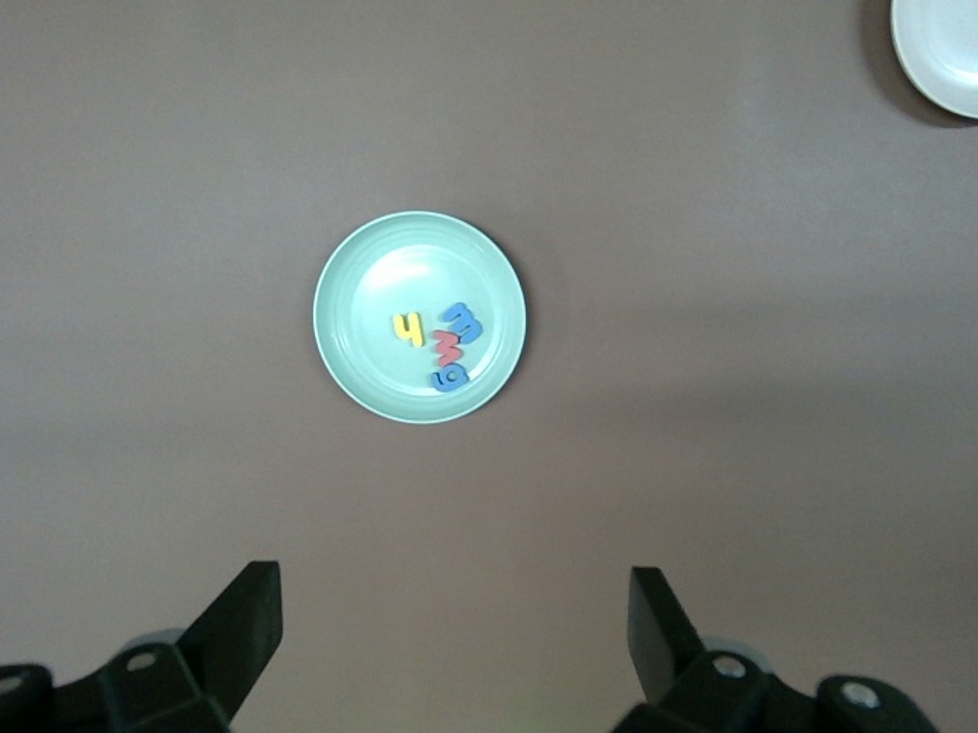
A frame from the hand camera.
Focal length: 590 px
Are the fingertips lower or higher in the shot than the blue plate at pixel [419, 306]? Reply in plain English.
The fingertips are lower in the shot.
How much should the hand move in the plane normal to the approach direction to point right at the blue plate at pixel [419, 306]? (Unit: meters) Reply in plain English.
The sideways and vertical offset from the gripper's axis to the blue plate at pixel [419, 306] is 0.062 m left and 0.090 m up.
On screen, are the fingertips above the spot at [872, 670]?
Yes.
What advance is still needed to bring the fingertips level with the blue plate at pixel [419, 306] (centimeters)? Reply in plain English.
Along where the gripper points, the separation between its tips and the blue plate at pixel [419, 306] is 41.6 cm.
